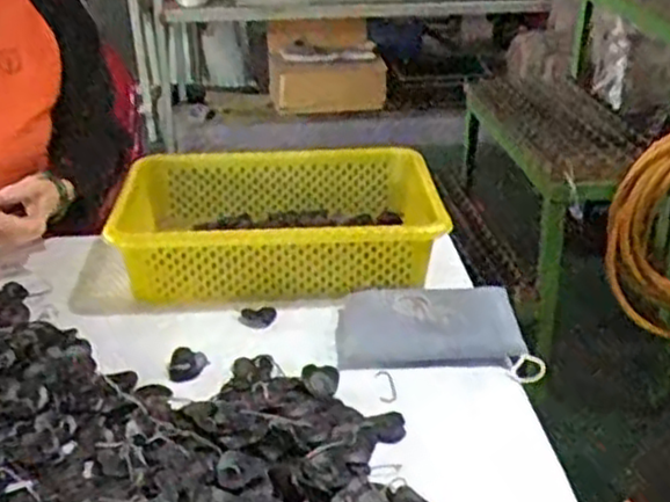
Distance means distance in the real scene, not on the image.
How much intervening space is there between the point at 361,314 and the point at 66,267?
420 millimetres

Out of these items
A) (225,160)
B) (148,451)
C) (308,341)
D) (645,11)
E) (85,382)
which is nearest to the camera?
(148,451)

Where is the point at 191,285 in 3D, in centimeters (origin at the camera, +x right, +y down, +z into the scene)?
(-15.2, 3.7, 93.0)

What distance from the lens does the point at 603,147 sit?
5.636 ft

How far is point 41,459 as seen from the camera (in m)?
0.683

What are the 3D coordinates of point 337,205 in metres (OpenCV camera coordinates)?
(0.004, -0.059, 1.137)

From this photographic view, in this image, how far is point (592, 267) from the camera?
1613 mm

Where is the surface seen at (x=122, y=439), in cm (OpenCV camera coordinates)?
(-17.0, 15.1, 70.1)

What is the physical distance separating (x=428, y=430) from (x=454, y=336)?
0.137m

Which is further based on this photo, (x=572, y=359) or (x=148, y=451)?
(x=572, y=359)

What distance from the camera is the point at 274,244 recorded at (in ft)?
2.993

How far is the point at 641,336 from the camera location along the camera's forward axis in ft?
5.230

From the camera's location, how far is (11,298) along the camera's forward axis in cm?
91.2

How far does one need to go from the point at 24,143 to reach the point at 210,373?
1.541 feet

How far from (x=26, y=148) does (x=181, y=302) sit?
35.1cm

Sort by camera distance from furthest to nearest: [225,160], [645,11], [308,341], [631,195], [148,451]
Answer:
[645,11] → [631,195] → [225,160] → [308,341] → [148,451]

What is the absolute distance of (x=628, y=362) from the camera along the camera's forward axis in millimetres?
1576

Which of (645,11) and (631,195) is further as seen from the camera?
(645,11)

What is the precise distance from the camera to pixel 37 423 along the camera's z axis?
0.727m

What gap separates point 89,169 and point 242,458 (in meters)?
0.877

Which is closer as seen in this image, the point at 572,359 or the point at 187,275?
the point at 187,275

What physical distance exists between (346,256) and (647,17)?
1995 millimetres

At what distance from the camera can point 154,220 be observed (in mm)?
1092
